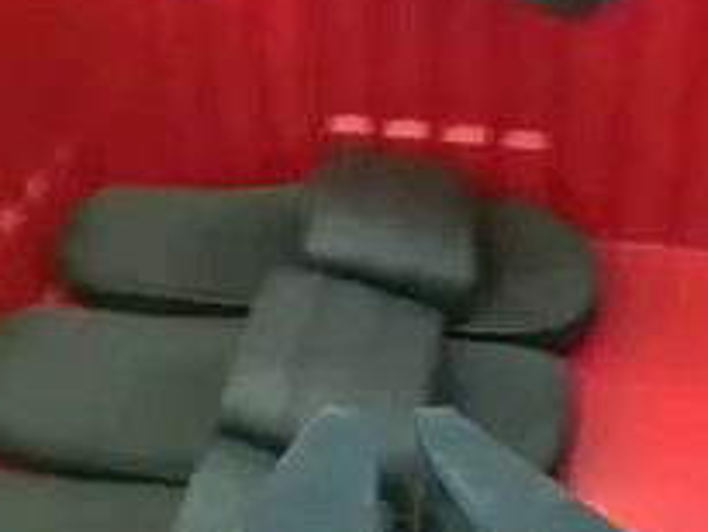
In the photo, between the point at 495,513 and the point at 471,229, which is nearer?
the point at 495,513

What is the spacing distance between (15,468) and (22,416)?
0.96 inches

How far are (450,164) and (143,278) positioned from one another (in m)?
0.18

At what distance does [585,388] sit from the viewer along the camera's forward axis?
524 mm

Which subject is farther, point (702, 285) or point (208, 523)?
point (702, 285)

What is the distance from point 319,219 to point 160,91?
15.0cm

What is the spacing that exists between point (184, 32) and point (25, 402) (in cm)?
22.2

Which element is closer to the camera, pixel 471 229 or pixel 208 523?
pixel 208 523

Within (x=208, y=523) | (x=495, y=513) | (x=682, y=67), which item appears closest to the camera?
(x=495, y=513)

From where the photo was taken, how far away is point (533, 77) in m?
0.57

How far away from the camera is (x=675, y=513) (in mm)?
467

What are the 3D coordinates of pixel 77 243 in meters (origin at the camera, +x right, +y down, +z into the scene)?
(-0.144, -0.012, 0.572)

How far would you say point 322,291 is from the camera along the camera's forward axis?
0.48 metres

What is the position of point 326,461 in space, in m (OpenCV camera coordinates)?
(-0.002, 0.016, 0.091)

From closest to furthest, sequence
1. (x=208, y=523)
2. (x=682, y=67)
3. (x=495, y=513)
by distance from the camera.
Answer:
(x=495, y=513), (x=208, y=523), (x=682, y=67)

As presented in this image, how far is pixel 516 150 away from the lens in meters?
0.59

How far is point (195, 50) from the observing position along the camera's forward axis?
1.980 ft

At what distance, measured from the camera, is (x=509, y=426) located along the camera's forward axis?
475 mm

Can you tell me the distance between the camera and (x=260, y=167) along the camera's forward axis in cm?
63.8

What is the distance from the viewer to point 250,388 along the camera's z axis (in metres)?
0.44

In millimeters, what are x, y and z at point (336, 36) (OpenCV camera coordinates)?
(-10, -119, 579)

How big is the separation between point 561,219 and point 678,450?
0.14m

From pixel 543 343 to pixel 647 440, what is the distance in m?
0.06
